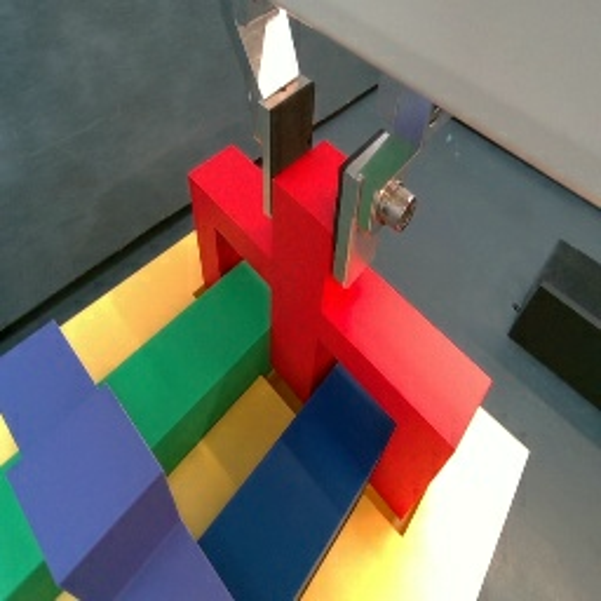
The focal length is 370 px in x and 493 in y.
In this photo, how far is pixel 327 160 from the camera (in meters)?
0.14

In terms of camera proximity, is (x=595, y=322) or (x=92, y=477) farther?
(x=595, y=322)

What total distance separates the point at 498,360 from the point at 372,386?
20.8 cm

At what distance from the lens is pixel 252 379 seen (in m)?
0.20

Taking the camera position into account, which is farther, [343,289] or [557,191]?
[557,191]

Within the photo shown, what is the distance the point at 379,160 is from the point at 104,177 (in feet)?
0.88

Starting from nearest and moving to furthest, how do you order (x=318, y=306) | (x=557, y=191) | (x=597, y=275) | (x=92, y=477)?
(x=92, y=477), (x=318, y=306), (x=597, y=275), (x=557, y=191)

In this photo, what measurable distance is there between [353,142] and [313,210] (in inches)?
13.87

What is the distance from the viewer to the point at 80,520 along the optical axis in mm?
93

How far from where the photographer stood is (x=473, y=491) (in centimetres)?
18.8

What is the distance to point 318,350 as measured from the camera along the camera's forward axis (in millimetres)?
173

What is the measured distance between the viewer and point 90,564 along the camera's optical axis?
92 millimetres

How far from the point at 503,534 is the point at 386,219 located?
0.20 m

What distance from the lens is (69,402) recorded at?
145 millimetres

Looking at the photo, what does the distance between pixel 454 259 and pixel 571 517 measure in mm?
185

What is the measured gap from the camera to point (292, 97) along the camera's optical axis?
0.428 feet

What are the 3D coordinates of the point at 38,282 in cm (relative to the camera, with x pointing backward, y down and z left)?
(-27.5, -1.1, 19.2)

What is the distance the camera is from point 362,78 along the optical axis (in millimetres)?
505

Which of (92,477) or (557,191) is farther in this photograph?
(557,191)

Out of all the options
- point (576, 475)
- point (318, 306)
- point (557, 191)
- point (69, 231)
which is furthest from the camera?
point (557, 191)

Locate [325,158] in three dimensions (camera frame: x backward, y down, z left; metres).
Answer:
(-0.145, -0.043, -0.013)

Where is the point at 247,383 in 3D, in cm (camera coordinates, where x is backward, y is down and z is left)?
(-20.3, 3.3, 2.5)

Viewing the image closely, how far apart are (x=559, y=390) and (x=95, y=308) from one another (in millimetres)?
345
